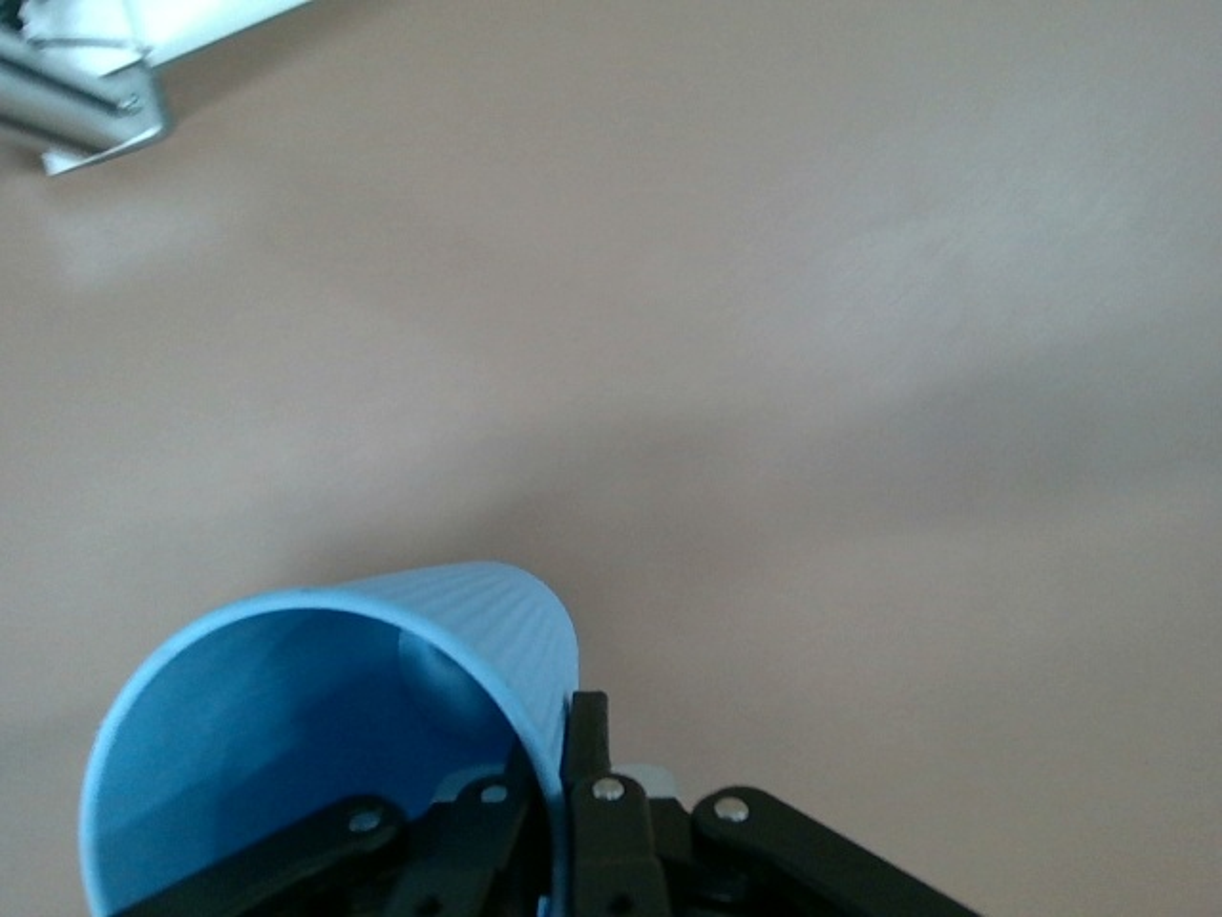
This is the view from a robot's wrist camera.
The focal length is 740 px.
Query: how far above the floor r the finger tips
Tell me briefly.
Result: To bring its tips level with the floor, the hand must descend 26.0 cm.
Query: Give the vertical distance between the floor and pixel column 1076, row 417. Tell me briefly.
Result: Relative to the floor, the height of pixel column 1076, row 417 is 0.0 cm.
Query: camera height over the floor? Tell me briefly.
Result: The lens's height over the floor is 41.0 cm.
